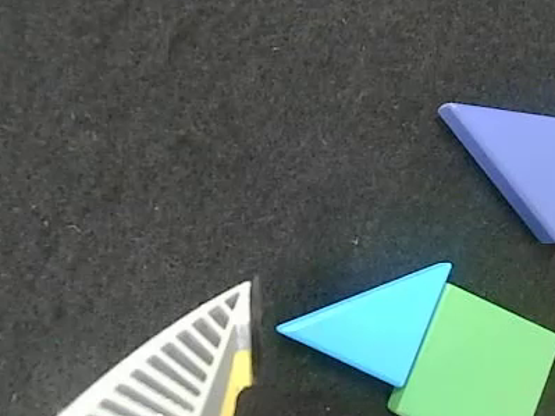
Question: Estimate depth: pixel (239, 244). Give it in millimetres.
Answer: It's 158 mm away.

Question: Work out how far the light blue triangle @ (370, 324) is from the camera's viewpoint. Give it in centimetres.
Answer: Roughly 15.3 cm from the viewpoint.

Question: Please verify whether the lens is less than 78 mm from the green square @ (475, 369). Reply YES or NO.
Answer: NO

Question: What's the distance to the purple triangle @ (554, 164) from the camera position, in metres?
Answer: Depth: 0.166 m.

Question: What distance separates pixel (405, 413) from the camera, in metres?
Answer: Approximately 0.153 m.

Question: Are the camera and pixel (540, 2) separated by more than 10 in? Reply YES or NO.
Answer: NO

